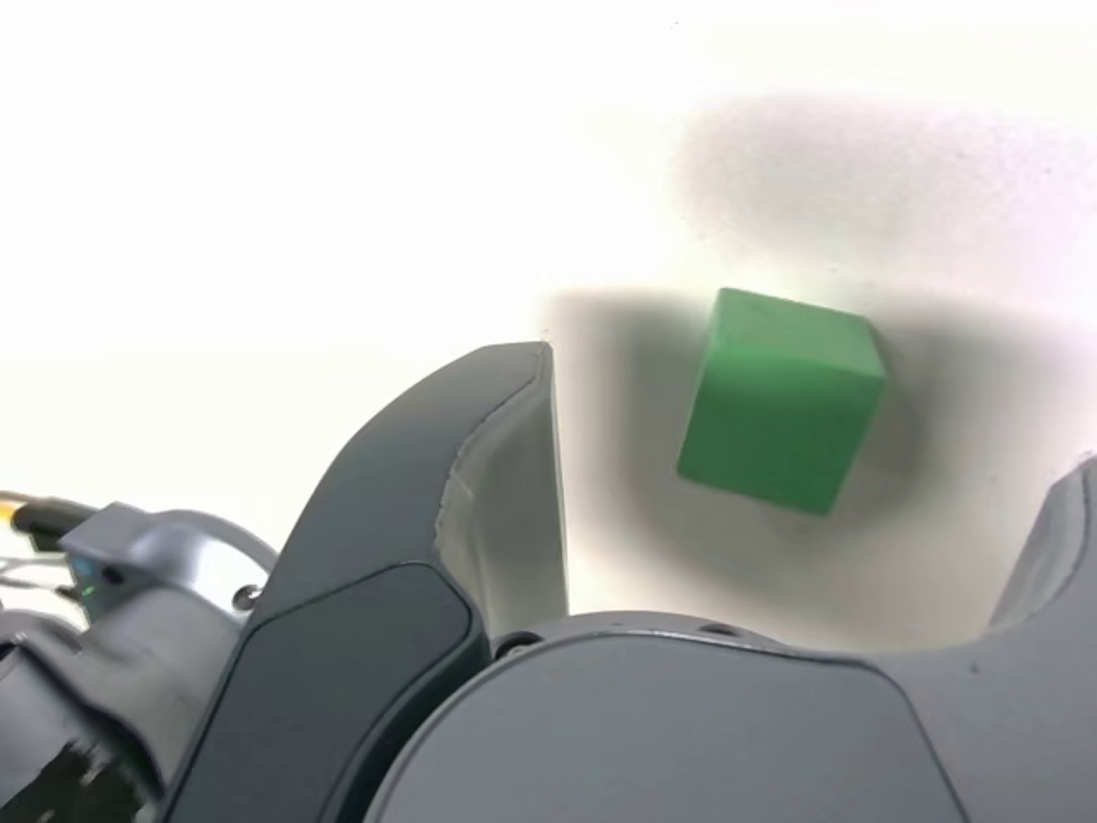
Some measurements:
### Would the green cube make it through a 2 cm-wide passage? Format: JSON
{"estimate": false}

